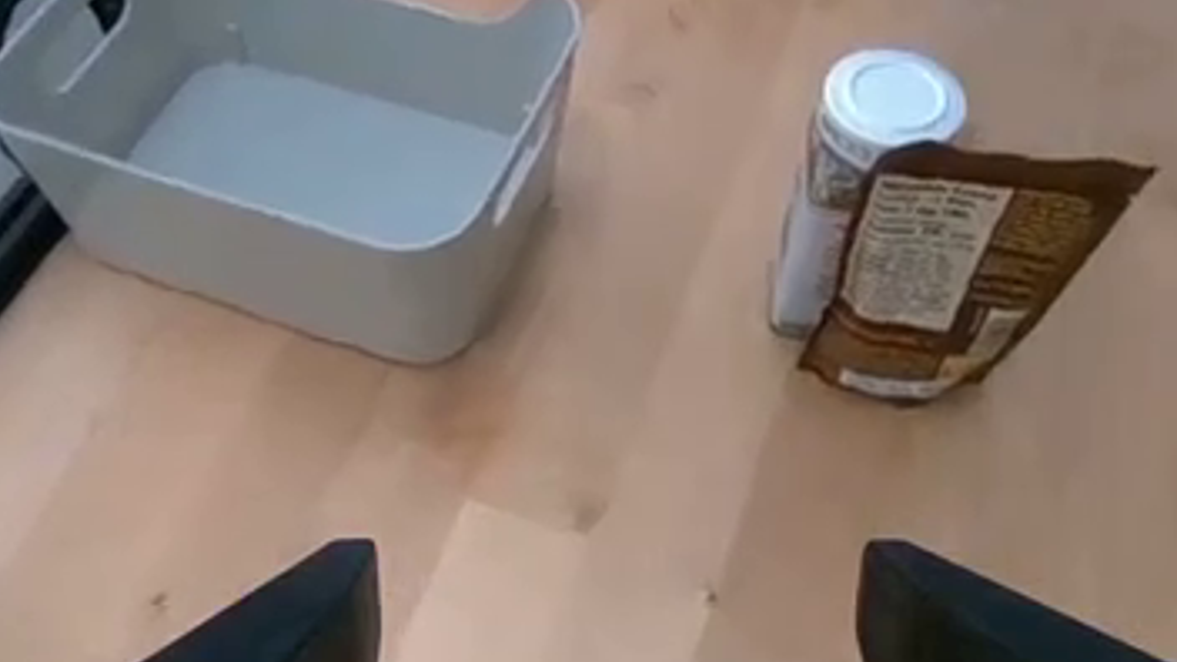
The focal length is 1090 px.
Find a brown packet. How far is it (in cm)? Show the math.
Location: (981, 225)
Edges: (850, 227), (1055, 298)
Apparent size = √((1055 − 850)² + (298 − 227)²) = 217 px
Actual size ≈ 7.2 cm
Distance from the camera = focal length × actual size ÷ apparent size = 1090 × 7.2 ÷ 217 = 36.2 cm
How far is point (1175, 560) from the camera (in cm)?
37.1
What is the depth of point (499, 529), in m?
0.381
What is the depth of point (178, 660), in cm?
7.8
